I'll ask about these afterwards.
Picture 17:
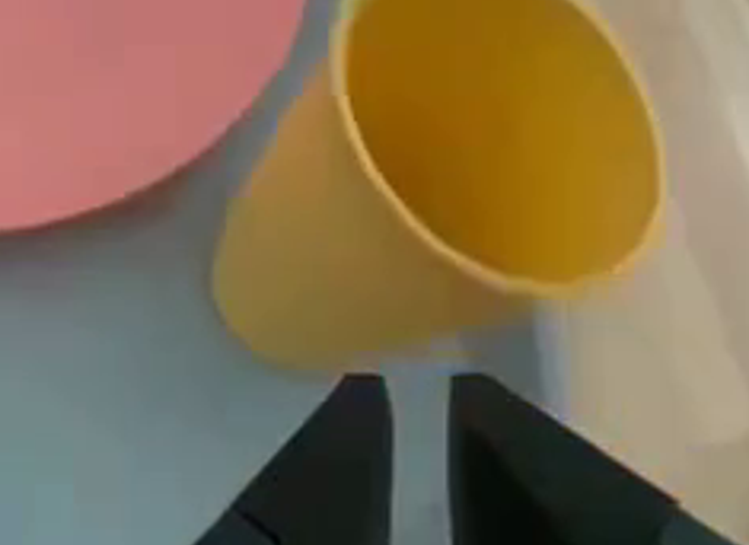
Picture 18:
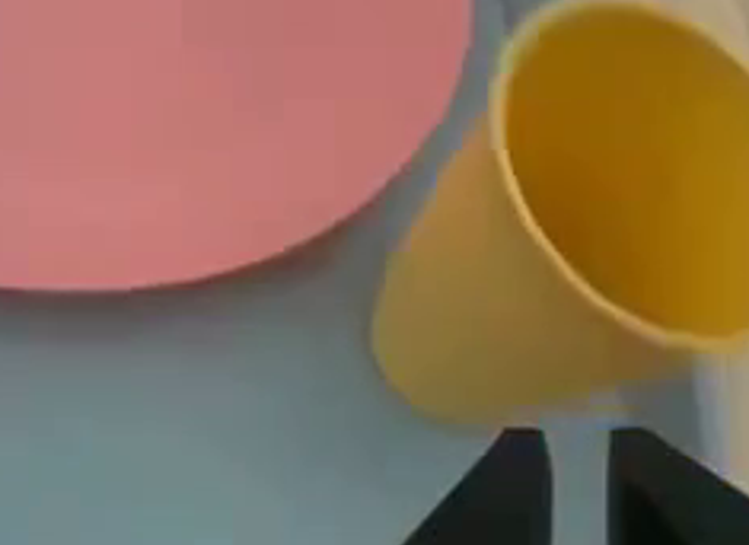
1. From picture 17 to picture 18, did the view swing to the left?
yes
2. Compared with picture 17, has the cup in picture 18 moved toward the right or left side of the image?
right
